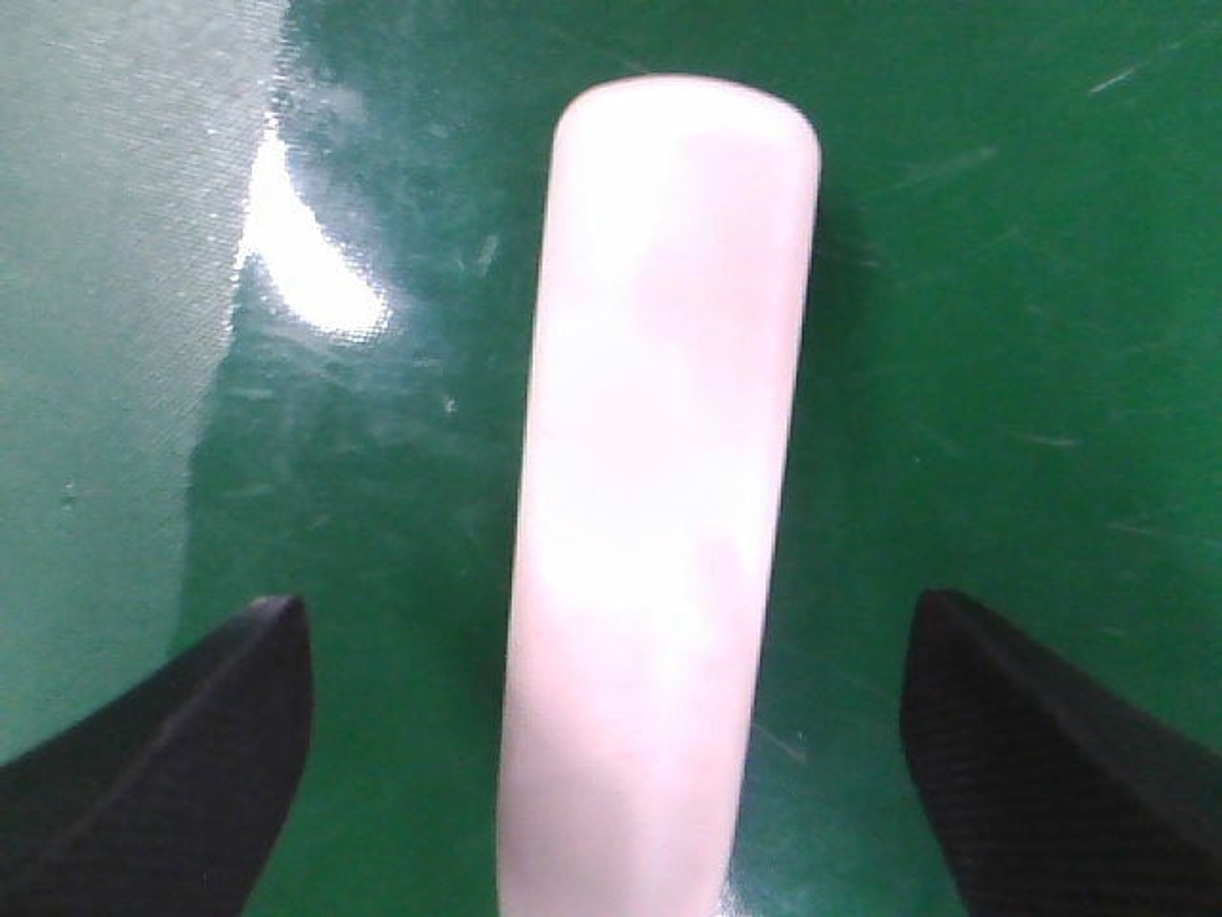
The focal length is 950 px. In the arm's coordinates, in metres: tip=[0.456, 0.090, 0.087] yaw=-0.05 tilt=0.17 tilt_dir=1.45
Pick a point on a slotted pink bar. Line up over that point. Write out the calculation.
Slotted pink bar: pixel (684, 176)
Spot straight below the gripper: (607, 602)
Offset right in the picture: about 0.009 m
Offset up in the picture: about 0.063 m
Picture right, in the arm's axes = (cos(yaw), sin(yaw)) = (cos(-0.05), sin(-0.05)) = (0.999, -0.050)
Picture up, in the arm's axes = (-sin(yaw), cos(yaw)) = (0.050, 0.999)
Move = offset right * picture right + offset up * picture up = 0.009 * (0.999, -0.050) + 0.063 * (0.050, 0.999) = (0.012, 0.062) m
New position = tip + move = (0.456, 0.090) + (0.012, 0.062) = (0.468, 0.152) m
Distance to move = sqrt(0.012^2 + 0.062^2) = 0.063 m
Lined up before moving (within 0.02 m)? 0.063 >= 0.02, so no
